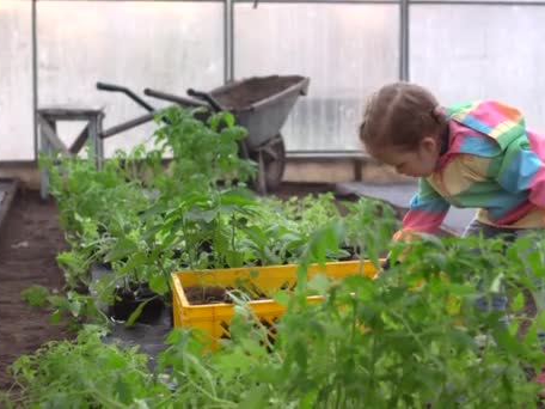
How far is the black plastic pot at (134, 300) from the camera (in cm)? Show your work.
Edge pixels: (109, 306), (165, 306)
Physical size ~ 20.6 cm
Size in the image = 165 - 109 = 56 px
Focal length ~ 1180 px
Distance = focal length * physical size / size in the image = 1180 * 20.6 / 56 = 434.1 cm
